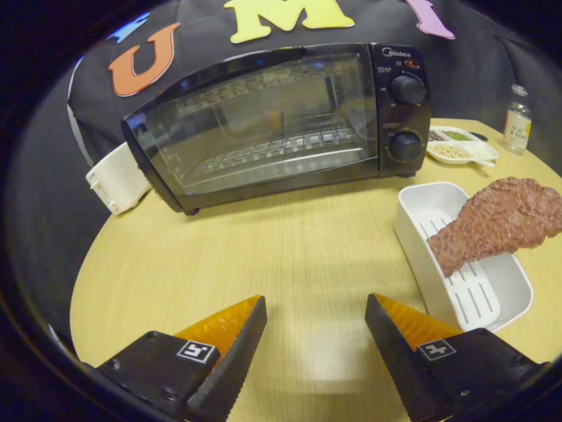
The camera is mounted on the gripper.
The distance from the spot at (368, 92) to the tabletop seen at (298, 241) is 186 millimetres.
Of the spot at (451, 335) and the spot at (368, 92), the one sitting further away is the spot at (368, 92).
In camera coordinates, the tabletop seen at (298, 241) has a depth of 205 millimetres.
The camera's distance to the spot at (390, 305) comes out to 105 millimetres.
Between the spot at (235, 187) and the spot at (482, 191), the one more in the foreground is the spot at (482, 191).
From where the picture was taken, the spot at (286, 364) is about 112 millimetres away.
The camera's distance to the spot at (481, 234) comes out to 100 millimetres.
